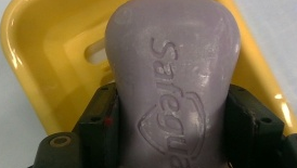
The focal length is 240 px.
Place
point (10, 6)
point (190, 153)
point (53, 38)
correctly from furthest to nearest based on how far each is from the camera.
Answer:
point (53, 38) → point (10, 6) → point (190, 153)

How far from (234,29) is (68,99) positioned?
0.275 ft

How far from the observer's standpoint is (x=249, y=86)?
0.10m

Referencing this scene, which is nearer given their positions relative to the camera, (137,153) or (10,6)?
(137,153)

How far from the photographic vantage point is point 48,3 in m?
0.10

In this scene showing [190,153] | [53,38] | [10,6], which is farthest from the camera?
[53,38]

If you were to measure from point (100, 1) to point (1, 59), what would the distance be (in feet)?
0.22

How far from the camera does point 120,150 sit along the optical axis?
8.1 centimetres

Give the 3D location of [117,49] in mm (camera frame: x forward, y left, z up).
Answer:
(75, 10, 11)

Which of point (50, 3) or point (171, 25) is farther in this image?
point (50, 3)

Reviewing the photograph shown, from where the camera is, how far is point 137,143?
73 mm

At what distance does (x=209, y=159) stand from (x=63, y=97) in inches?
2.93

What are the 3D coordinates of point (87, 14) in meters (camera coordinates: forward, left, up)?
(0.119, 0.030, 0.034)

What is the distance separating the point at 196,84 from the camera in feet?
0.23

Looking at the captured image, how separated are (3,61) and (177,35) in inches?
4.26

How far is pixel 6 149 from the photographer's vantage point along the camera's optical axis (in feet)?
0.42

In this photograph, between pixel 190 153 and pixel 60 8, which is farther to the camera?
pixel 60 8

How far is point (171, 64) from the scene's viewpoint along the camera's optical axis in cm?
7.0

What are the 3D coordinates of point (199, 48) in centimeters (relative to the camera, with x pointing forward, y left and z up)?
(7.1, -1.5, 1.1)

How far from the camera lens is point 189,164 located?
0.07m

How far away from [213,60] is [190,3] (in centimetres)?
1.9

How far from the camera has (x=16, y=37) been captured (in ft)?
0.32
